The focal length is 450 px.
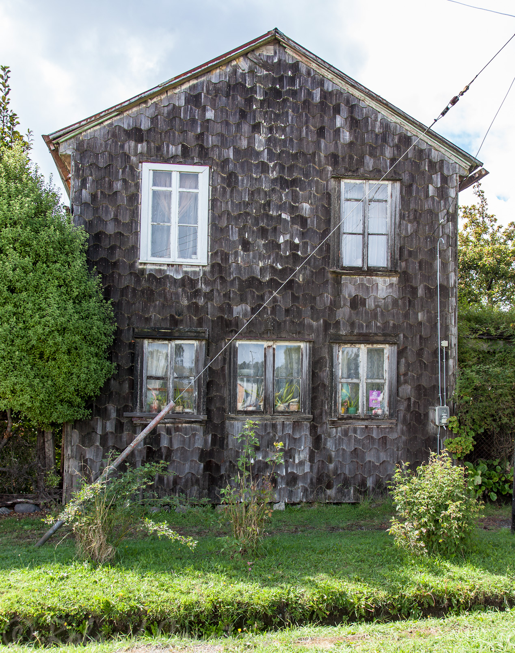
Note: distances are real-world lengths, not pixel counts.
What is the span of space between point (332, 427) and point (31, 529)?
505cm

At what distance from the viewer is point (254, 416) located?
7.93 meters

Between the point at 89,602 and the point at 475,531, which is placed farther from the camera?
the point at 475,531

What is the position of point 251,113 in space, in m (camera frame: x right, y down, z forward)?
(-0.11, -3.93, 8.25)

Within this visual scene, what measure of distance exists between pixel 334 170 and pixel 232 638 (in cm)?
741

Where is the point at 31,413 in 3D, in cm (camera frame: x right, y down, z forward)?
(-338, 130, 668)

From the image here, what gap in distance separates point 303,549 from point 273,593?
4.56 feet

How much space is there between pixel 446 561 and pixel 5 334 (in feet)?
20.7

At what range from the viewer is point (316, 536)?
6277mm

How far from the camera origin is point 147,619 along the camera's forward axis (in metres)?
3.99

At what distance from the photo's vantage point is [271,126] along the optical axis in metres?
8.27

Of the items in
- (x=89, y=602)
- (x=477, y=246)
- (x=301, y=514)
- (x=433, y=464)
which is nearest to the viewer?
(x=89, y=602)

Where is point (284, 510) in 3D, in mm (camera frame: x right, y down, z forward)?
(477, 3198, 7762)

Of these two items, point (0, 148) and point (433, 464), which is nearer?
point (433, 464)

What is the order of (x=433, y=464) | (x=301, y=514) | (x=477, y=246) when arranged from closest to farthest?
1. (x=433, y=464)
2. (x=301, y=514)
3. (x=477, y=246)

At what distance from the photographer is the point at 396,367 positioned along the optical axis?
8289 millimetres

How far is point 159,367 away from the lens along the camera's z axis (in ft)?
25.9

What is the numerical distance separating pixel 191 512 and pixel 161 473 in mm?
1686

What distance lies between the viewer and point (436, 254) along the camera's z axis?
8539 mm

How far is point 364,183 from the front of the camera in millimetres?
8516

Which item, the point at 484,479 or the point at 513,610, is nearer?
the point at 513,610

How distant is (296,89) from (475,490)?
808 cm

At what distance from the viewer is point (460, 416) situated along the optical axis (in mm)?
8266
